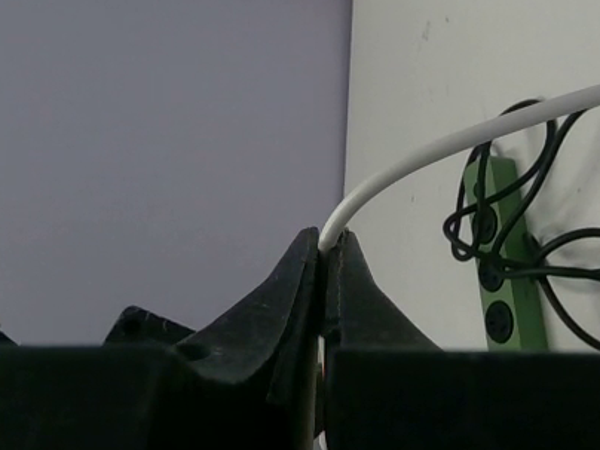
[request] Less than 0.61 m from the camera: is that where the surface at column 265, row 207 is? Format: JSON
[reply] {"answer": false}
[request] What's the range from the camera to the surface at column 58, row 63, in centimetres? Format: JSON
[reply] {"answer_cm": 83.0}
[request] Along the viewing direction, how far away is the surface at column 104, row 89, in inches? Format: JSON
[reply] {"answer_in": 33.4}
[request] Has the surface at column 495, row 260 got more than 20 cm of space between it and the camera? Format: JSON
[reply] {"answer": true}
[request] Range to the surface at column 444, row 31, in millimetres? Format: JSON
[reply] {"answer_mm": 684}
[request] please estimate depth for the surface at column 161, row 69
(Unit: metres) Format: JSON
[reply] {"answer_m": 0.877}
